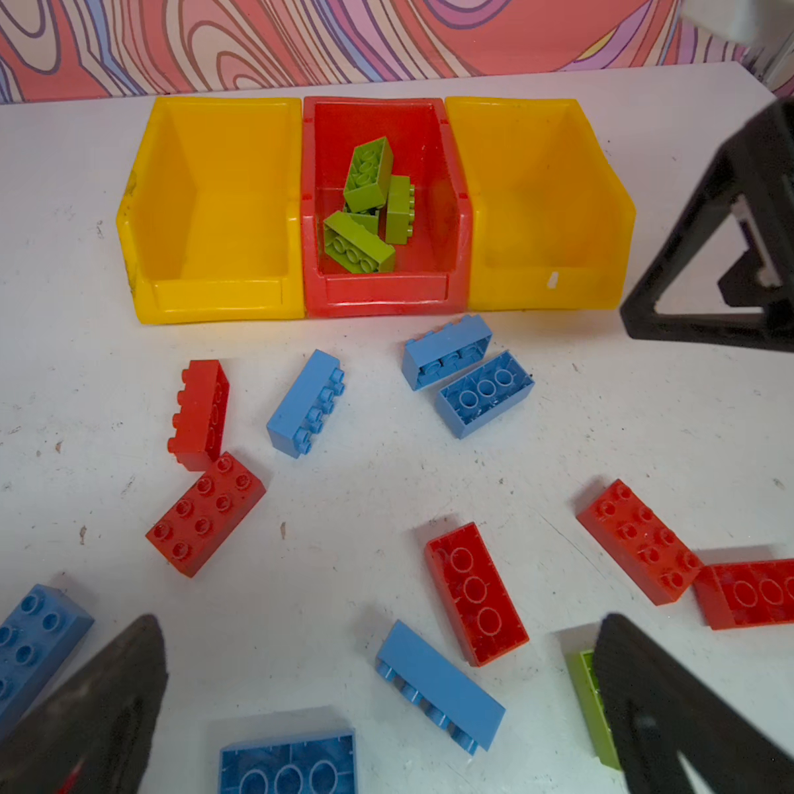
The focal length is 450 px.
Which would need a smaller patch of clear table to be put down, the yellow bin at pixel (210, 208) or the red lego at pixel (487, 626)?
the red lego
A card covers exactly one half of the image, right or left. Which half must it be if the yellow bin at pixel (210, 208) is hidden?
left
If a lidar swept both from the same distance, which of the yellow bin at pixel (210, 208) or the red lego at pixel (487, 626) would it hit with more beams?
the yellow bin
